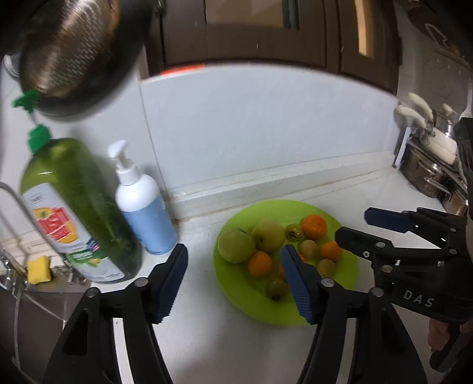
Tell me the distance from the viewpoint to the green bottle. Use m.
About 0.150 m
To pick up the green apple near (235, 245), how wide is it across? Use m.
About 0.048 m
How far away does the green apple near (235, 245) sit from the point where this was shot? Use m.
About 0.226 m
